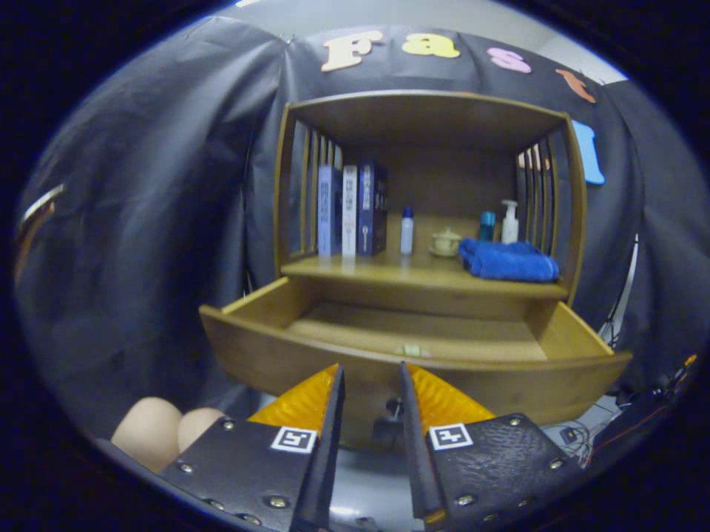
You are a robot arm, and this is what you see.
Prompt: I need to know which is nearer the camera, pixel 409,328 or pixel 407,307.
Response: Pixel 409,328.

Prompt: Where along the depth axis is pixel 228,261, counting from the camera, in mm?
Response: 720 millimeters.

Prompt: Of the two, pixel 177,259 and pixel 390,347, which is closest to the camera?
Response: Pixel 390,347.

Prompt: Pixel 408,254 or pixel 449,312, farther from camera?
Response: Pixel 408,254.

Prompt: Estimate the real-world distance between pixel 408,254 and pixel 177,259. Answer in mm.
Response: 636 millimeters.

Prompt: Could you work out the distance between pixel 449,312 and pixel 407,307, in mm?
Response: 91 millimeters.

